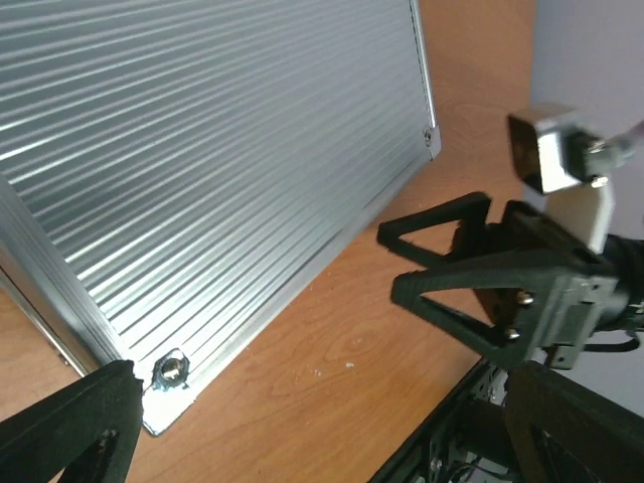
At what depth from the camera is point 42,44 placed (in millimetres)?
85

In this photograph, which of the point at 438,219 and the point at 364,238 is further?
the point at 364,238

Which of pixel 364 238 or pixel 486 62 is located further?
pixel 486 62

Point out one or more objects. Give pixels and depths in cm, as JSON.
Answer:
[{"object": "small rivet", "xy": [172, 371], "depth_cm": 11.1}]

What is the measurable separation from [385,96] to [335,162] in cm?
5.0

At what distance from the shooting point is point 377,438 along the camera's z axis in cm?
33.9

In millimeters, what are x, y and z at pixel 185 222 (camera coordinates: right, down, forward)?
(-38, -6, 112)

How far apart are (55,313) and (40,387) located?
75mm

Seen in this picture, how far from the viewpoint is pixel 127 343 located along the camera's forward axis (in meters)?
0.10

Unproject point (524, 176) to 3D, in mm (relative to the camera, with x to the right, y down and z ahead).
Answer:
(117, -37, 221)

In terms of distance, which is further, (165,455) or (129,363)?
(165,455)

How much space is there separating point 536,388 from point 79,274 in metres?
0.10

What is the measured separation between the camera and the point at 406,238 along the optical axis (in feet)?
1.12

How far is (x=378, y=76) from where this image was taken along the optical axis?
17.9 cm

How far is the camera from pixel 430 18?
0.34 metres

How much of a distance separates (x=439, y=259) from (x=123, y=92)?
0.23 meters

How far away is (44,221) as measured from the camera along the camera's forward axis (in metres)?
0.09

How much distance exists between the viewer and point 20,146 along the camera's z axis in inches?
3.22
